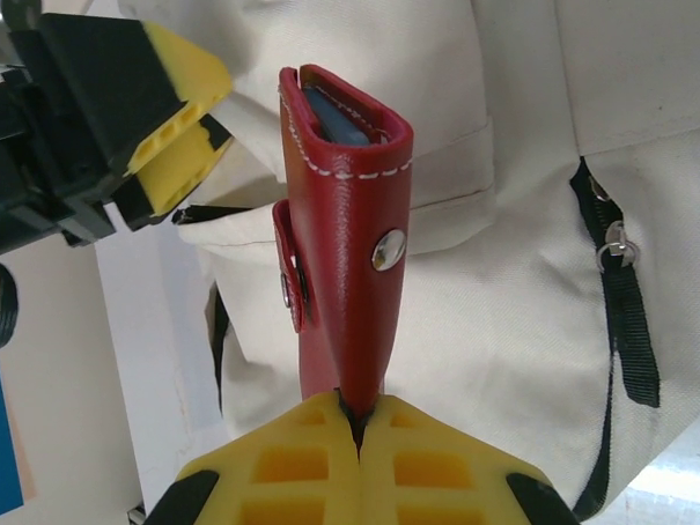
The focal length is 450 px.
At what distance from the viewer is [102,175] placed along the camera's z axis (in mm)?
172

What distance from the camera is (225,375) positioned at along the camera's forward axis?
34.3cm

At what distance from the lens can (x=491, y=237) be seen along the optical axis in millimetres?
171

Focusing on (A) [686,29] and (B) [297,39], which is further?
(B) [297,39]

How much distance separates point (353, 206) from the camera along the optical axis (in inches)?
2.47

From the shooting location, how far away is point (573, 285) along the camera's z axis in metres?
0.16

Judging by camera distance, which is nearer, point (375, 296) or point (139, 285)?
point (375, 296)

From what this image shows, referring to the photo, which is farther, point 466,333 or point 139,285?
point 139,285

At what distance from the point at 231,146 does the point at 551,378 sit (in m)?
0.20

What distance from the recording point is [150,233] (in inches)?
20.66

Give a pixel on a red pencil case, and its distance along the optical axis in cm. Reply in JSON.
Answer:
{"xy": [345, 235], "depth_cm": 6.5}

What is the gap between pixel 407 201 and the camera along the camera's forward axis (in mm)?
68

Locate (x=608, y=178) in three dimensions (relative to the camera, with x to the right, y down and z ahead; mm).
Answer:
(88, -29, 152)

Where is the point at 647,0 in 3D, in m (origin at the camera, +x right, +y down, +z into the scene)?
(0.095, -0.084, 0.142)

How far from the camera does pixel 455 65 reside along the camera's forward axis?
0.15 meters

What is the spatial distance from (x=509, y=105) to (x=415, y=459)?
12.7cm

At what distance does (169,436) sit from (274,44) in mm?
520

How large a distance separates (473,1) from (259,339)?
24.5cm
